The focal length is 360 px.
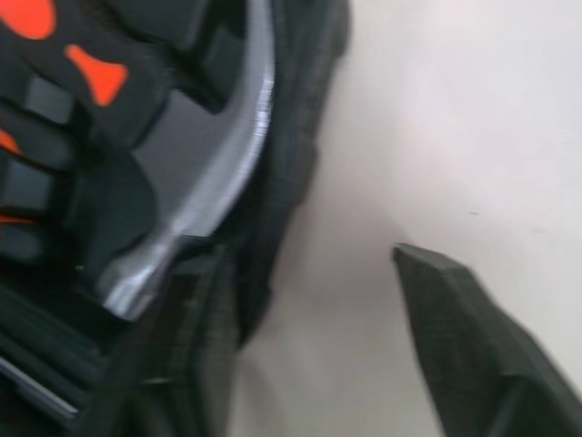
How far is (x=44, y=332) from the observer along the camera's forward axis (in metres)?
0.11

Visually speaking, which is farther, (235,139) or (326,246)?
(326,246)

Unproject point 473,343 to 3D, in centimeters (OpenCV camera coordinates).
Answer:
(3.3, 2.3, 6.4)

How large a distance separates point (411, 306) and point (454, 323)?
0.02 metres

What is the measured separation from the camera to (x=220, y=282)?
8.1 centimetres

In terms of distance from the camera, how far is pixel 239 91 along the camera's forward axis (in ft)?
0.30

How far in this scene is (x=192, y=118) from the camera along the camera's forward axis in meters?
0.10

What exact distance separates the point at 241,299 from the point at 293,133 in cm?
4.4

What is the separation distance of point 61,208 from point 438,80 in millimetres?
133

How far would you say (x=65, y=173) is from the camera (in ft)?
0.41

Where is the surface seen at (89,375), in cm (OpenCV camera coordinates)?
(-6.0, 4.8, 10.6)

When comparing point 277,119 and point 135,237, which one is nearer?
point 277,119

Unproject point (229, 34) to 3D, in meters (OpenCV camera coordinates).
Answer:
(-0.017, -0.051, 0.099)

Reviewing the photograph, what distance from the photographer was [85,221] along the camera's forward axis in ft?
0.40

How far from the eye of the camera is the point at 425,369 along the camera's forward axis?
8.2 cm

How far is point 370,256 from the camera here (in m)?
0.11

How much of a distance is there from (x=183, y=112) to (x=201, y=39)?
0.02m

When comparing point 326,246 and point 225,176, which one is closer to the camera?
point 225,176

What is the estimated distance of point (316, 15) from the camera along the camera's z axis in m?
0.09

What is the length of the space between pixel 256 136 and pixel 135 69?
0.141 feet

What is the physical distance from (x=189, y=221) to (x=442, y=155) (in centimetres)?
7.6
